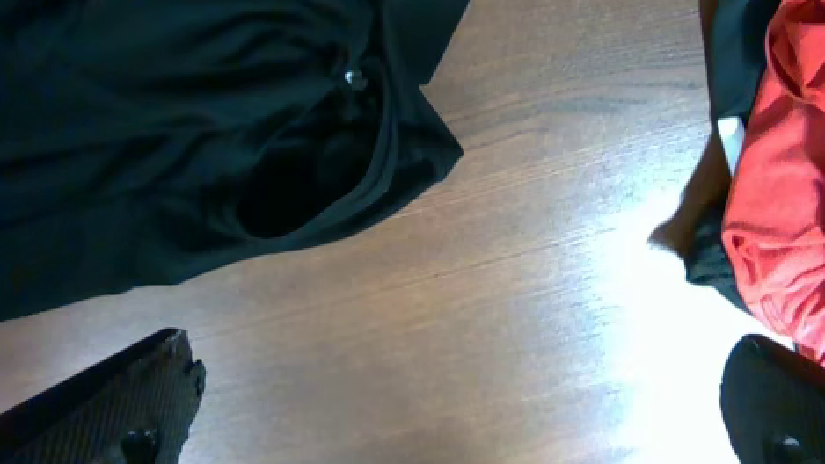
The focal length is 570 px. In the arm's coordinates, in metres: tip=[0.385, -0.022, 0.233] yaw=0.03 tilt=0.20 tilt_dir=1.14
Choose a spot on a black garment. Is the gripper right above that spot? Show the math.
Black garment: pixel (173, 122)
Spot straight below the gripper: (423, 115)
Gap right in the picture: about -0.129 m
Gap up in the picture: about 0.001 m
Picture right, in the arm's axes = (cos(yaw), sin(yaw)) = (cos(0.03), sin(0.03)) = (1.000, 0.030)
Picture up, in the arm's axes = (-sin(yaw), cos(yaw)) = (-0.030, 1.000)
Move = gap right * picture right + gap up * picture up = -0.129 * (1.000, 0.030) + 0.001 * (-0.030, 1.000) = (-0.129, -0.003) m
Goal = tip + move = (0.385, -0.022) + (-0.129, -0.003) = (0.256, -0.025) m
Length of the move = sqrt((-0.129)^2 + (-0.003)^2) = 0.129 m
Lined up (within 0.02 m)? 0.129 >= 0.02, so no
